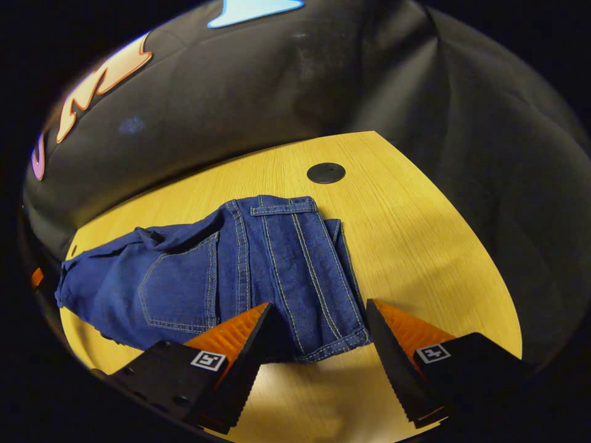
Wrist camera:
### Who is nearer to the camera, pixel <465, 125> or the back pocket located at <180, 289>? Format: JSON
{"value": "back pocket located at <180, 289>"}

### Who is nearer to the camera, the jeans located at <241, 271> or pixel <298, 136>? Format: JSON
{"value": "jeans located at <241, 271>"}

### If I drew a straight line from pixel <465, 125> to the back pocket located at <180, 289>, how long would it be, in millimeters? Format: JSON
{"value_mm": 650}

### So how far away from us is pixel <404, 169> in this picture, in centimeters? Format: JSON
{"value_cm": 24.3}

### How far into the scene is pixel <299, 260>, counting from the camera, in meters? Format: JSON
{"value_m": 0.163}

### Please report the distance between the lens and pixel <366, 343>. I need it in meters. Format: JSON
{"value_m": 0.111}

